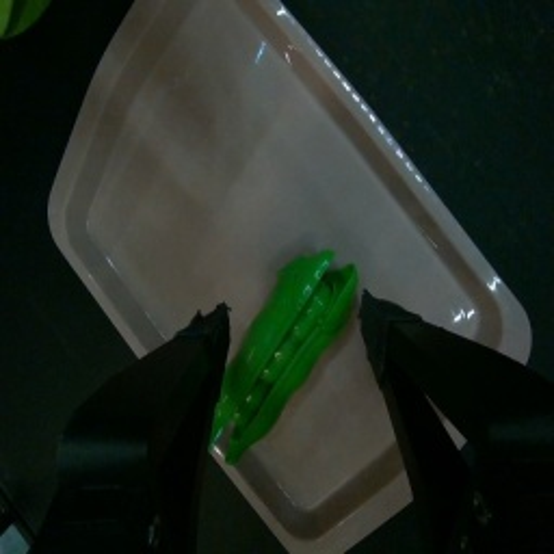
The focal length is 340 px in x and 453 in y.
- point <215, 74> camera depth (meters): 0.169
- 3D dist point <390, 126> to point <215, 74> (meters): 0.087
- distance camera to point <178, 234> (meters): 0.185
- depth to point <288, 91> (meters): 0.161
